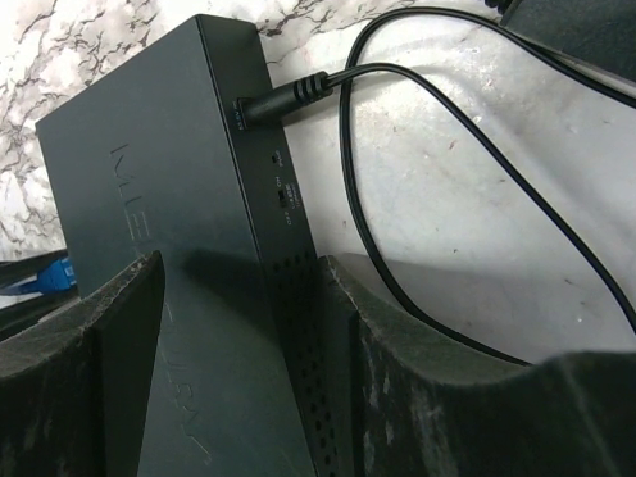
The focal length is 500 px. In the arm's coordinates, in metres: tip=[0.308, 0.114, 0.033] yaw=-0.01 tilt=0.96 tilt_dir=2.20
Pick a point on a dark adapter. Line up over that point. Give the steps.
Dark adapter: at (155, 166)
Going straight down, the gripper lands at: (238, 268)
Error right in the picture ≈ -0.025 m
Error up in the picture ≈ 0.030 m
Picture right, in the arm's axes = (cos(yaw), sin(yaw)) = (cos(-0.01), sin(-0.01)) = (1.000, -0.010)
Picture up, in the arm's axes = (-sin(yaw), cos(yaw)) = (0.010, 1.000)
Move = error right * picture right + error up * picture up = -0.025 * (1.000, -0.010) + 0.030 * (0.010, 1.000) = (-0.025, 0.030) m
Target = tip + move = (0.308, 0.114) + (-0.025, 0.030) = (0.283, 0.144) m
Distance to move = sqrt((-0.025)^2 + 0.030^2) = 0.039 m
Lined up to begin with (within 0.02 m)? 0.039 >= 0.02, so no
